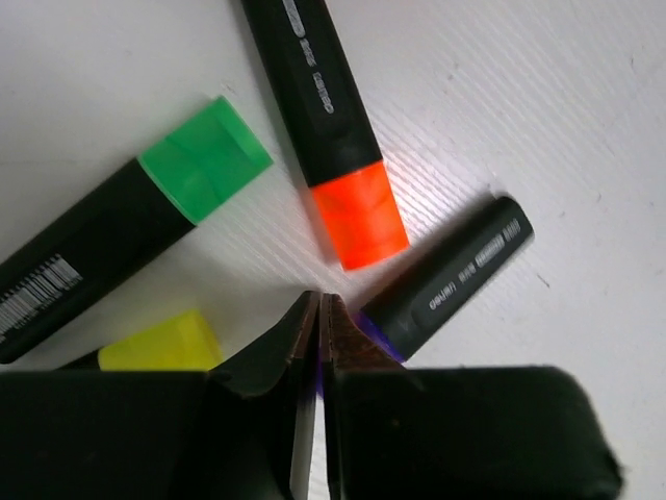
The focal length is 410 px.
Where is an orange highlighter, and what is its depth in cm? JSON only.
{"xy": [325, 115], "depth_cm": 12.8}
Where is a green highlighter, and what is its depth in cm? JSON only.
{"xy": [174, 184], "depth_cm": 12.1}
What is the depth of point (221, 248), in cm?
14.2
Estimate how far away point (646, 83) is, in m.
0.174
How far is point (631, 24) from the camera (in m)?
0.166
